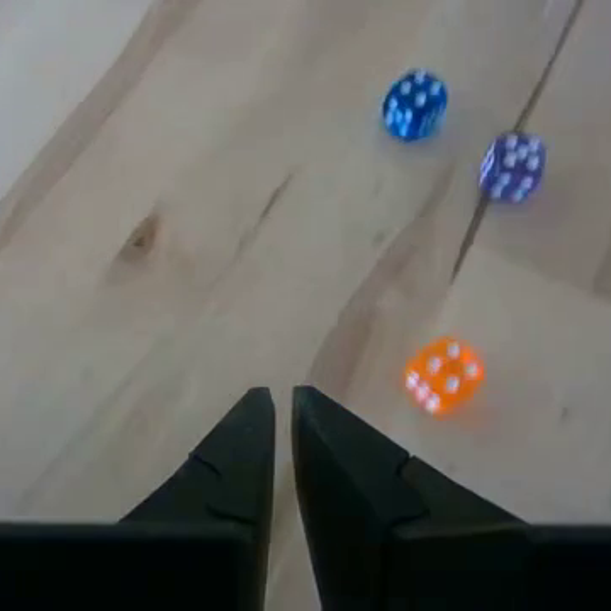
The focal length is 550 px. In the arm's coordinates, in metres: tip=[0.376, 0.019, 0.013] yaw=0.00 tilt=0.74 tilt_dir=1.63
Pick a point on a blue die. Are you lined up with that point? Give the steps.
Blue die: pixel (416, 102)
Going straight down, the gripper lands at: (281, 433)
Gap right in the picture ≈ 0.042 m
Gap up in the picture ≈ 0.091 m
Picture right, in the arm's axes = (cos(yaw), sin(yaw)) = (cos(0.00), sin(0.00)) = (1.000, 0.000)
Picture up, in the arm's axes = (-sin(yaw), cos(yaw)) = (0.000, 1.000)
Move = gap right * picture right + gap up * picture up = 0.042 * (1.000, 0.000) + 0.091 * (0.000, 1.000) = (0.042, 0.091) m
New position = tip + move = (0.376, 0.019) + (0.042, 0.091) = (0.418, 0.110) m
Distance to move = sqrt(0.042^2 + 0.091^2) = 0.100 m
Lined up (within 0.02 m)? 0.100 >= 0.02, so no
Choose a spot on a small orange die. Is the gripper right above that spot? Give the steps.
Small orange die: pixel (445, 372)
Going straight down, the gripper lands at: (281, 433)
Gap right in the picture ≈ 0.039 m
Gap up in the picture ≈ 0.011 m
Picture right, in the arm's axes = (cos(yaw), sin(yaw)) = (cos(0.00), sin(0.00)) = (1.000, 0.000)
Picture up, in the arm's axes = (-sin(yaw), cos(yaw)) = (0.000, 1.000)
Move = gap right * picture right + gap up * picture up = 0.039 * (1.000, 0.000) + 0.011 * (0.000, 1.000) = (0.039, 0.011) m
New position = tip + move = (0.376, 0.019) + (0.039, 0.011) = (0.415, 0.030) m
Distance to move = sqrt(0.039^2 + 0.011^2) = 0.041 m
Lined up (within 0.02 m)? 0.041 >= 0.02, so no
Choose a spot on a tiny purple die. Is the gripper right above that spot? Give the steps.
Tiny purple die: pixel (513, 167)
Going straight down, the gripper lands at: (281, 433)
Gap right in the picture ≈ 0.065 m
Gap up in the picture ≈ 0.068 m
Picture right, in the arm's axes = (cos(yaw), sin(yaw)) = (cos(0.00), sin(0.00)) = (1.000, 0.000)
Picture up, in the arm's axes = (-sin(yaw), cos(yaw)) = (0.000, 1.000)
Move = gap right * picture right + gap up * picture up = 0.065 * (1.000, 0.000) + 0.068 * (0.000, 1.000) = (0.065, 0.068) m
New position = tip + move = (0.376, 0.019) + (0.065, 0.068) = (0.441, 0.087) m
Distance to move = sqrt(0.065^2 + 0.068^2) = 0.094 m
Lined up (within 0.02 m)? 0.094 >= 0.02, so no
